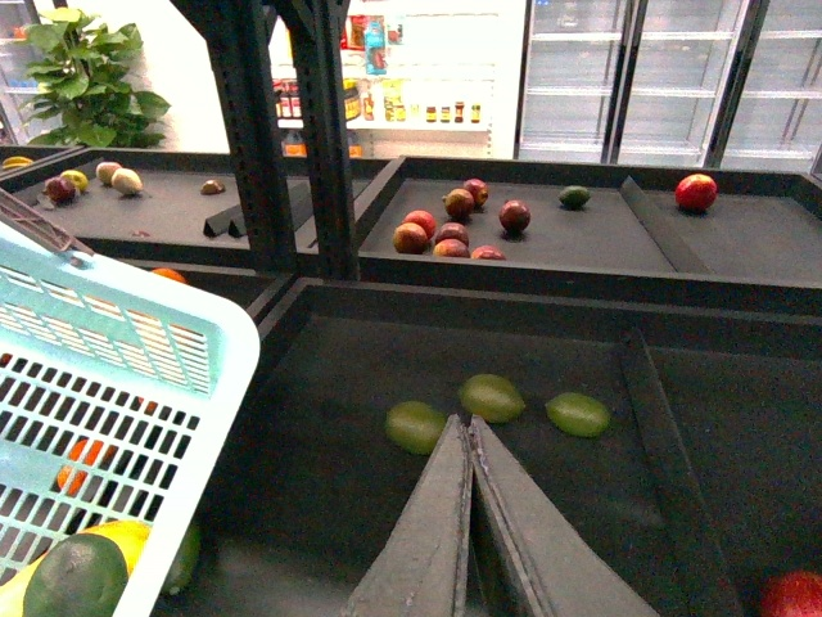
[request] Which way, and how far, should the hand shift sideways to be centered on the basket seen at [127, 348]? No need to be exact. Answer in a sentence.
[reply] The lateral move that lines the hand up with the basket seen at [127, 348] is 9 inches to the left.
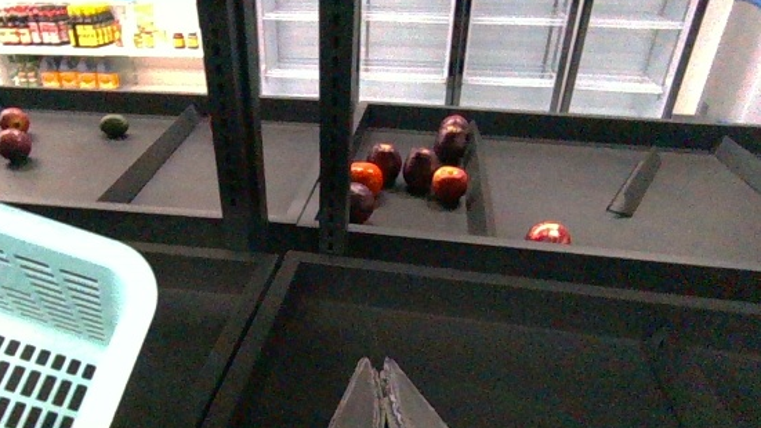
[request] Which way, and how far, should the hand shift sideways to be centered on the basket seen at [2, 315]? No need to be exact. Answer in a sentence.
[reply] The lateral move that lines the hand up with the basket seen at [2, 315] is 11 inches to the left.
